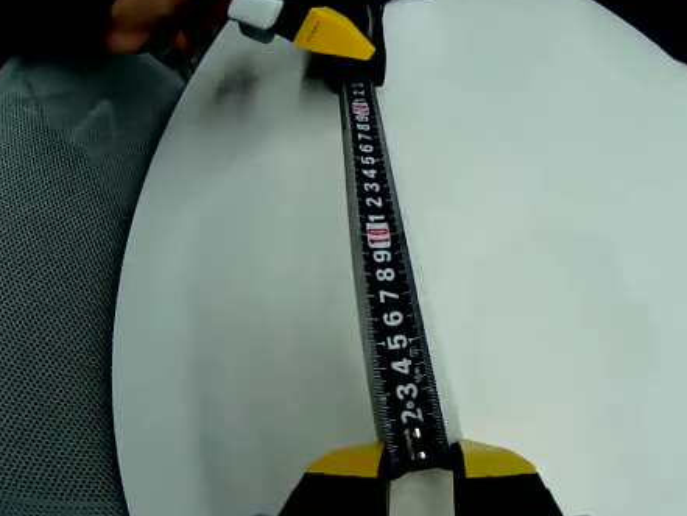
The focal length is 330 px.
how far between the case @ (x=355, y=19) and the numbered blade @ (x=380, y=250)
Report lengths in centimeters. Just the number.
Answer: 16.3
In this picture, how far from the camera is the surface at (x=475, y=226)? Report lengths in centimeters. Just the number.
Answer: 15.3
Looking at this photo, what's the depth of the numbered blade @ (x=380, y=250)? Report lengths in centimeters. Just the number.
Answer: 14.1
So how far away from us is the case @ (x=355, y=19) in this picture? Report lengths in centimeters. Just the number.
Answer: 18.1
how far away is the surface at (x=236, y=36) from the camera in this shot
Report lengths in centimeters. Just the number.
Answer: 34.9
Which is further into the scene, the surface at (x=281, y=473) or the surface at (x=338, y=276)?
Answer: surface at (x=338, y=276)
